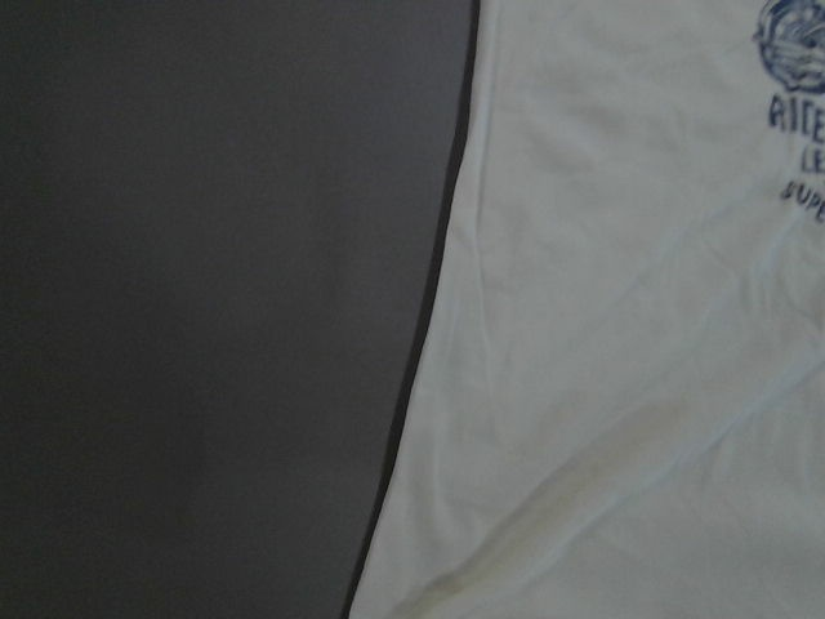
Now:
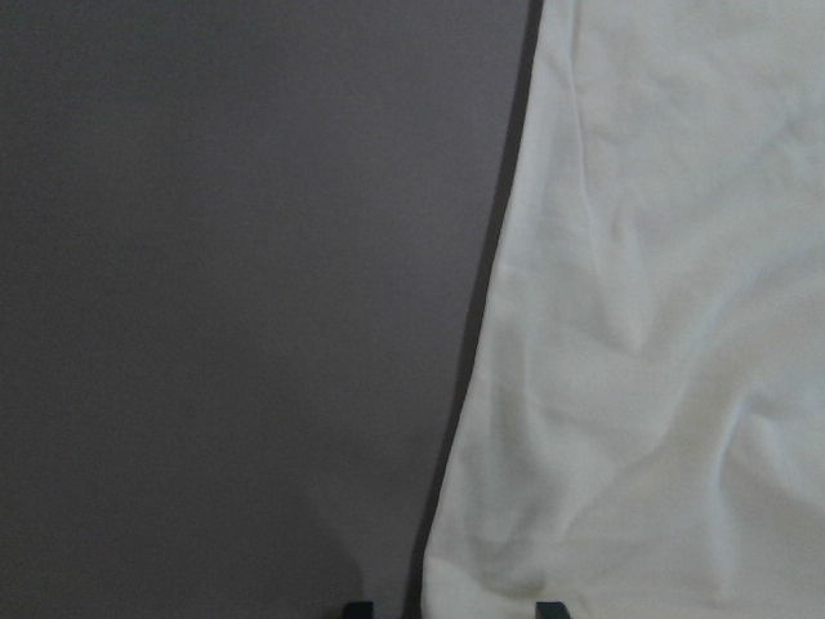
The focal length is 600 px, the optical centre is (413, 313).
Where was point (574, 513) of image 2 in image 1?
[468, 579]
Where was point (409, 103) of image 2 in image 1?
[351, 264]
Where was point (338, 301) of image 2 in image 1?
[292, 418]
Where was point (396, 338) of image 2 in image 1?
[337, 446]
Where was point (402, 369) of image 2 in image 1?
[341, 470]
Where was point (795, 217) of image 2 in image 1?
[642, 349]
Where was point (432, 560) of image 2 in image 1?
[360, 616]
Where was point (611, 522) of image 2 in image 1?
[495, 585]
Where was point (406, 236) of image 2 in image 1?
[346, 367]
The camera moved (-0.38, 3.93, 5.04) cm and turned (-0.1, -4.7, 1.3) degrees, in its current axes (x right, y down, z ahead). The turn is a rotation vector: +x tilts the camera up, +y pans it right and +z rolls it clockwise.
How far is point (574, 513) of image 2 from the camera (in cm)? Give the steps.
Match in image 1: (468, 579)
Lens distortion: small
Without the rotation = (468, 579) rotated by (0.1, 4.7, -1.3) degrees = (524, 579)
Shift in y = 579 − 513 = 66 px
Pixels from centre = 579 − 313 = 266 px
Depth = (focal length × move down − pixels from centre × move ahead) / shift = (600 × 3.93 − 266 × 5.04) / 66 = (2358 − 1340.64) / 66 = 1017.36 / 66 = 15.4 cm
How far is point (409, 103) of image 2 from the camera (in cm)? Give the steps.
Match in image 1: (351, 264)
Lens distortion: small
Without the rotation = (351, 264) rotated by (0.1, 4.7, -1.3) degrees = (399, 264)
Shift in y = 264 − 103 = 161 px
Pixels from centre = 264 − 313 = -49 px
Depth = (focal length × move down − pixels from centre × move ahead) / shift = (600 × 3.93 − (-49) × 5.04) / 161 = (2358 − (-246.96)) / 161 = 2604.96 / 161 = 16.2 cm
